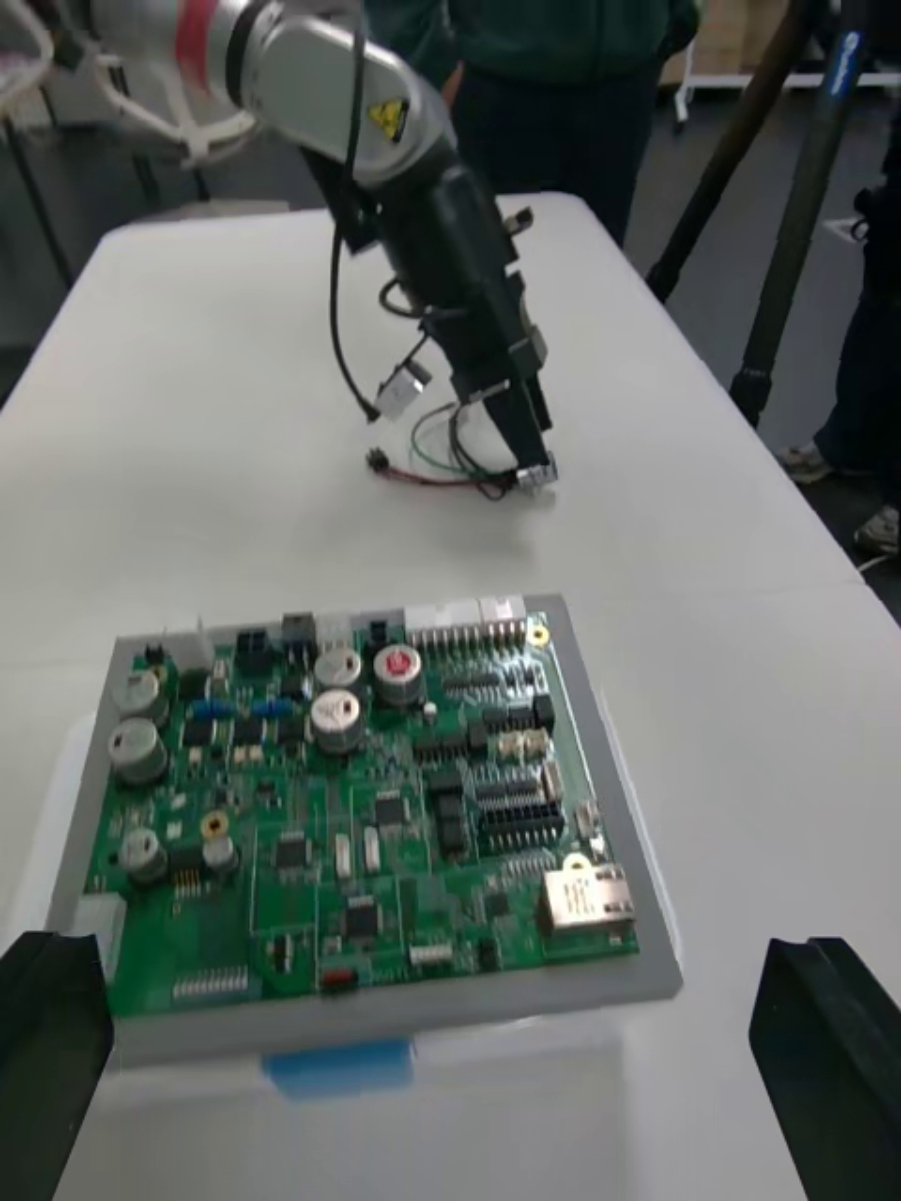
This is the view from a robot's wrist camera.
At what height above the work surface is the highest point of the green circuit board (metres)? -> 0.159
